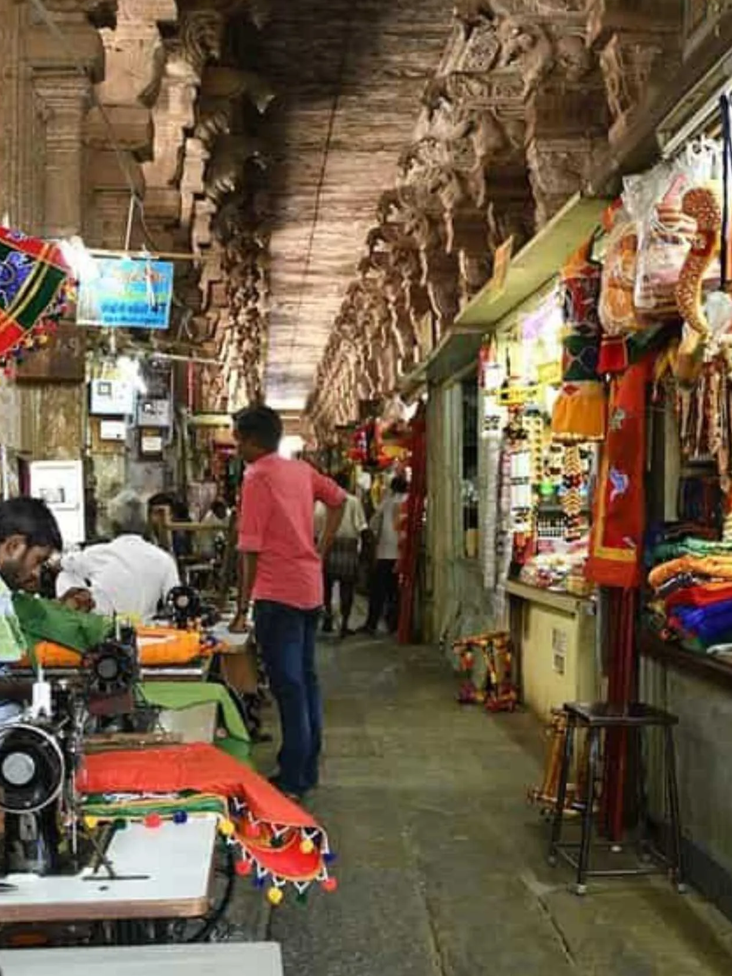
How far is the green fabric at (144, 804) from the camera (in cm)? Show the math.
Opposite edges: (80, 806), (226, 806)
Real size: about 34.5 cm
Size in pixels = 226 - 80 = 146 px
Focal length: about 1360 px
Depth = focal length * real size / size in pixels = 1360 * 34.5 / 146 = 321.4 cm
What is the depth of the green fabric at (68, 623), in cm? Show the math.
Opposite edges: (12, 603), (113, 631)
Real size: about 38.6 cm
Size in pixels = sqrt((113 - 12)^2 + (631 - 603)^2) = 105 px
Depth = focal length * real size / size in pixels = 1360 * 38.6 / 105 = 500.0 cm
